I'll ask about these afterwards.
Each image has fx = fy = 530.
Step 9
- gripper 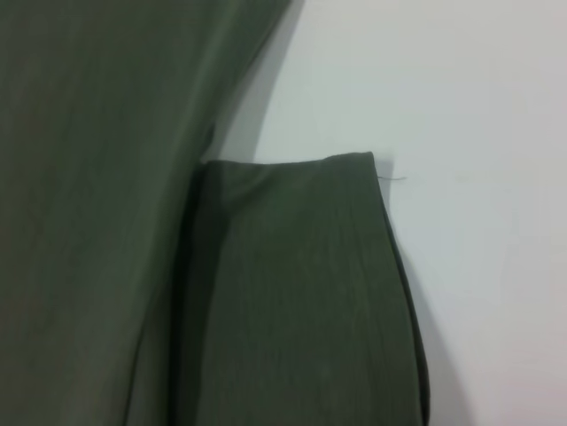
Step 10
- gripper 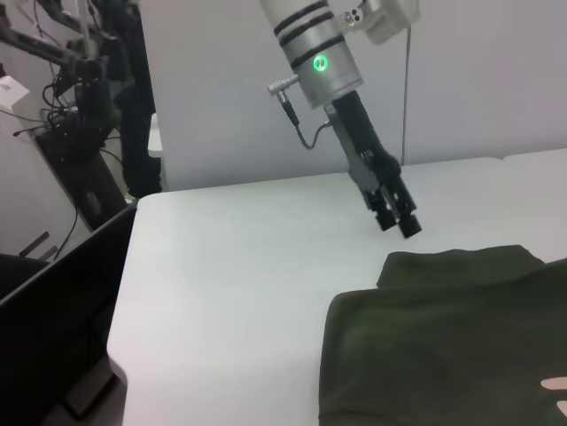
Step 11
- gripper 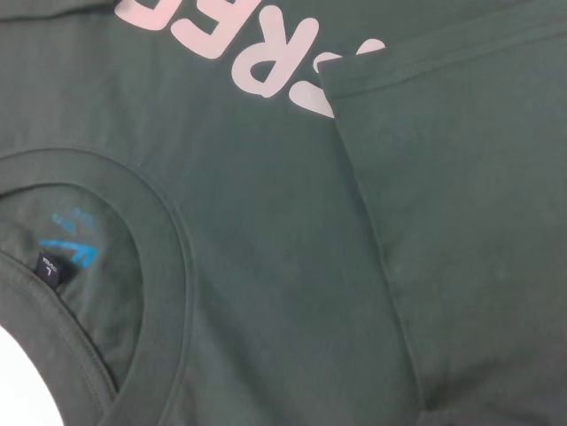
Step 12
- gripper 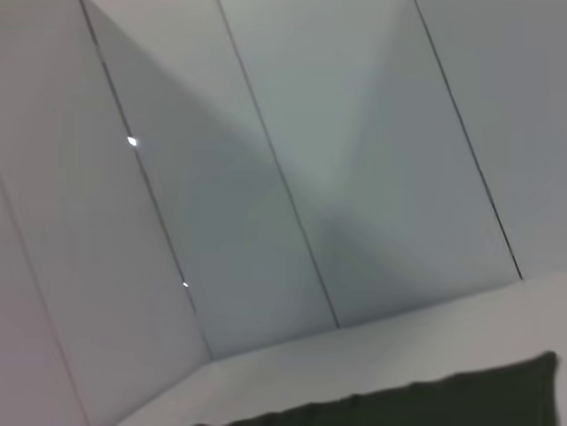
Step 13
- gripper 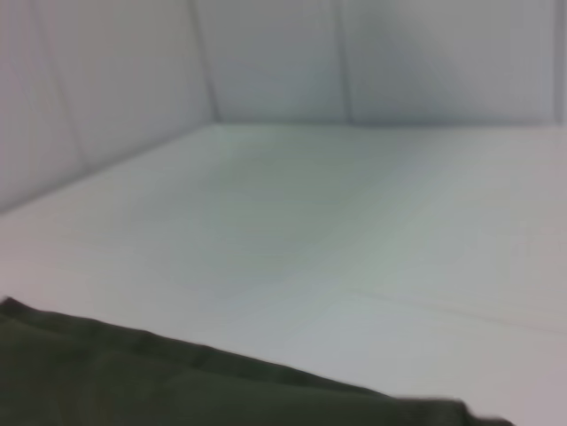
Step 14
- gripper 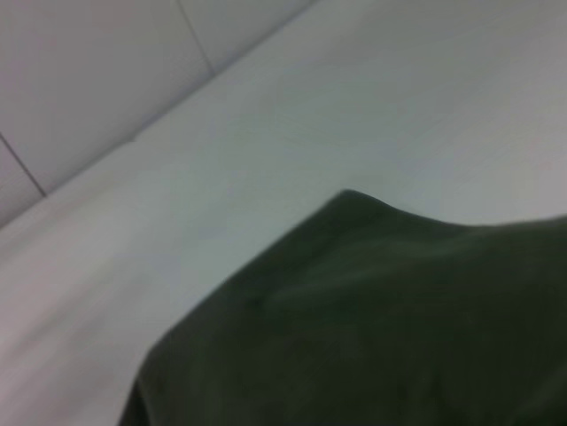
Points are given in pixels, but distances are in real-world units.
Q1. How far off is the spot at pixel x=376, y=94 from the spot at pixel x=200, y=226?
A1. 262 millimetres

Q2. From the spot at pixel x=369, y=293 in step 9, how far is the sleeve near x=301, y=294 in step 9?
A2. 28 millimetres

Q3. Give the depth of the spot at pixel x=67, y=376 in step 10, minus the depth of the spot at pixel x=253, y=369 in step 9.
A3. 510 millimetres

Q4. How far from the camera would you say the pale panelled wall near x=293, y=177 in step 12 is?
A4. 1186 millimetres

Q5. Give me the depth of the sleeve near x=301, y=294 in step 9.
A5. 224 millimetres

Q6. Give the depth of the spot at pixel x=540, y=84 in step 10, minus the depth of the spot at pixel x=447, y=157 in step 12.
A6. -145 millimetres

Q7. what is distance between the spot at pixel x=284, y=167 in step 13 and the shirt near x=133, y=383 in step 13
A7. 581 millimetres

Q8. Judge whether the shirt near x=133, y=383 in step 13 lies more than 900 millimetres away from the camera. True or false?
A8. false

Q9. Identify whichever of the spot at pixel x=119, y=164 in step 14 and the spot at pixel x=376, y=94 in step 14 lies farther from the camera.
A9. the spot at pixel x=119, y=164 in step 14

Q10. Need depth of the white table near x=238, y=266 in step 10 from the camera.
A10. 636 millimetres

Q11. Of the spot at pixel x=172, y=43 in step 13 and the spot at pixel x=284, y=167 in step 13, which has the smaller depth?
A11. the spot at pixel x=284, y=167 in step 13

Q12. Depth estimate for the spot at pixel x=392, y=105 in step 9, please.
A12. 261 millimetres

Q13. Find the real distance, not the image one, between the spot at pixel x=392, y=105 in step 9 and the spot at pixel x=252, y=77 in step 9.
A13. 73 millimetres

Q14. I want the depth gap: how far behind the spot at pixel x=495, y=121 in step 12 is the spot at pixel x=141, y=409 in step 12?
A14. 164 millimetres

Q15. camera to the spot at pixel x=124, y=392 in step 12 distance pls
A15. 1149 millimetres

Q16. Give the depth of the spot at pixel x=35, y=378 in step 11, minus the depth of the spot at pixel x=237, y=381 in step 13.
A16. -185 millimetres

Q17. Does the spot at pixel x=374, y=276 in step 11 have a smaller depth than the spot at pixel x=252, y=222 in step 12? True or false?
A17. true

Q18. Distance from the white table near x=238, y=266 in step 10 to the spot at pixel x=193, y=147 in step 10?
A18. 308 millimetres

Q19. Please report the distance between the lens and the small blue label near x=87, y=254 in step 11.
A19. 266 millimetres

